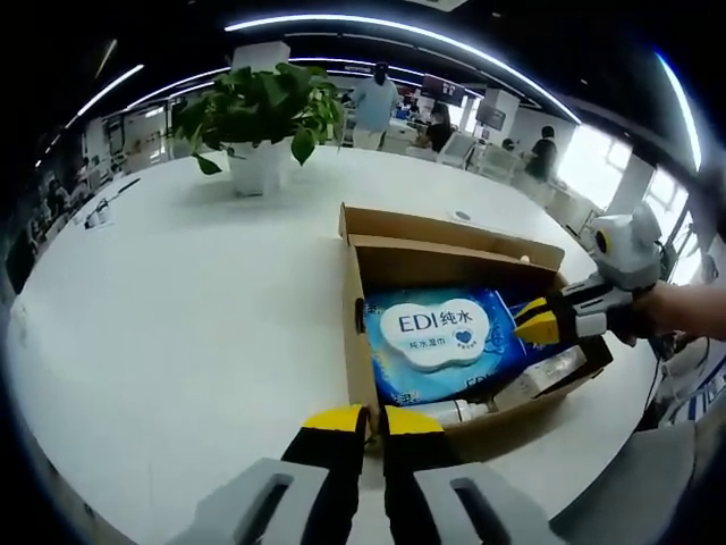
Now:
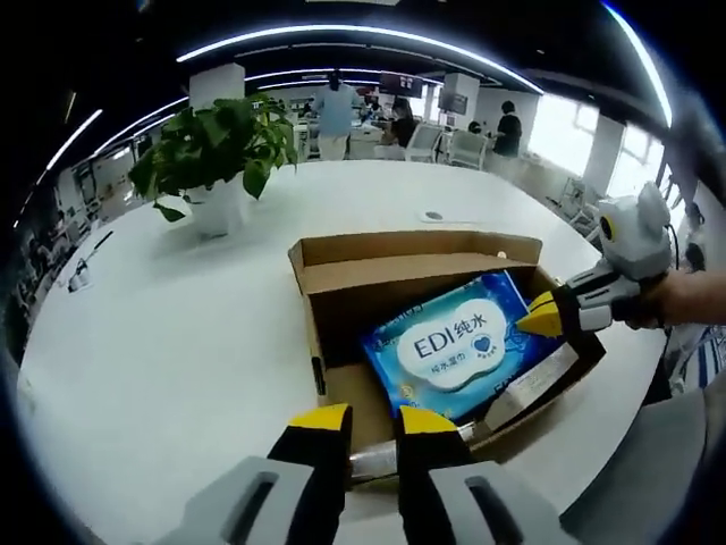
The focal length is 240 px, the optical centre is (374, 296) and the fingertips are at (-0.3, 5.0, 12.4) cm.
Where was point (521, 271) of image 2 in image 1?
[541, 275]
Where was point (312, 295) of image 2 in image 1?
[358, 248]
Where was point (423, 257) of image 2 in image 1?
[453, 247]
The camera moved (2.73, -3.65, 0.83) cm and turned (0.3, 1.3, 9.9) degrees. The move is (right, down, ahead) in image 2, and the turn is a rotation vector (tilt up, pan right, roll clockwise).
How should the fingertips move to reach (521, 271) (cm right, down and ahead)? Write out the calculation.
Same point in image 1: (541, 275)
Lens distortion: too large to triangulate
Depth by eye: about 26.5 cm
Right of the camera: about 18.8 cm
Down from the camera: about -3.2 cm
Offset = (right, down, depth) - fingertips = (18.8, -3.2, 26.5) - (-0.3, 5.0, 12.4) = (19.1, -8.2, 14.1) cm
Between the fingers? no
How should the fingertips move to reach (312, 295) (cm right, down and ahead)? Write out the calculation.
Same point in image 1: (358, 248)
Lens distortion: small
Without the rotation = (358, 248) rotated by (-0.3, -1.3, -9.9) degrees = (345, 253)
Disparity in y = 253 - 295 = -42 px
Pixels from centre = 253 - 296 = -43 px
Depth = (focal length * move down - pixels from centre * move ahead) / disparity = (240 * (-3.65) - (-43) * 0.83) / (-42) = (-876 - (-35.69)) / (-42) = -840.31 / (-42) = 20.0 cm
Right of the camera = (x - centre x) * depth / focal length = (312 - 374) * 20.0 / 240 = -5.2 cm
Down from the camera = (y - centre y) * depth / focal length = (295 - 296) * 20.0 / 240 = -0.1 cm
Offset = (right, down, depth) - fingertips = (-5.2, -0.1, 20.0) - (-0.3, 5.0, 12.4) = (-4.9, -5.1, 7.6) cm
Between the fingers? no
